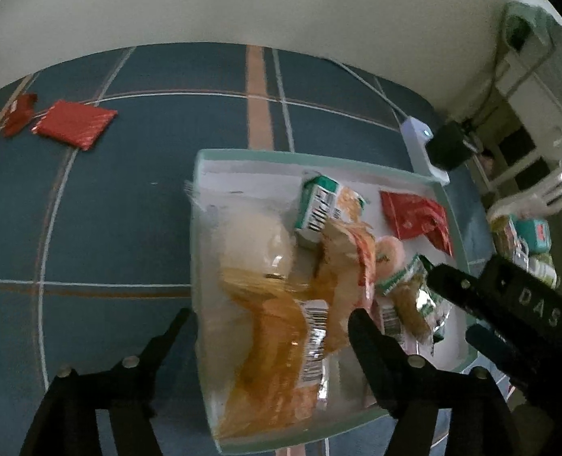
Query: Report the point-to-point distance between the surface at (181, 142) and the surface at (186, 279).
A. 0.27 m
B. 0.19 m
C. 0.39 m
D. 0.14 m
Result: D
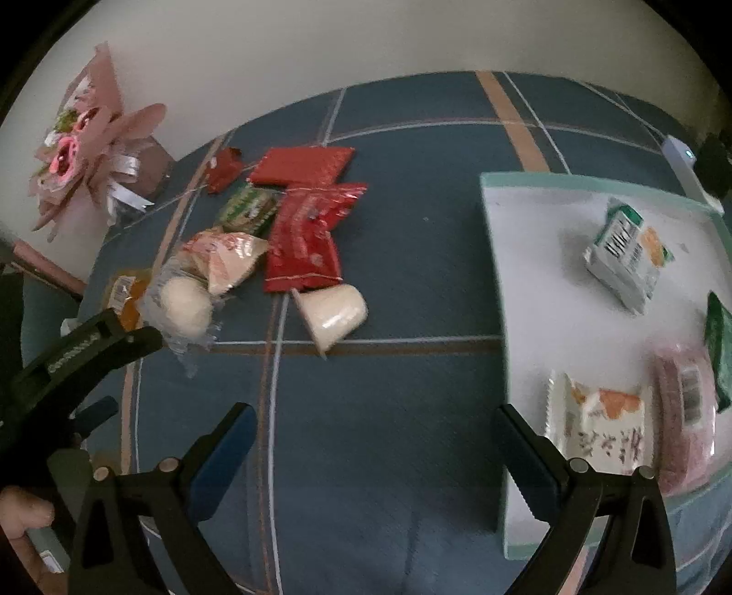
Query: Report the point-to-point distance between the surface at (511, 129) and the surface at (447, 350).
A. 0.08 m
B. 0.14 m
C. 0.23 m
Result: C
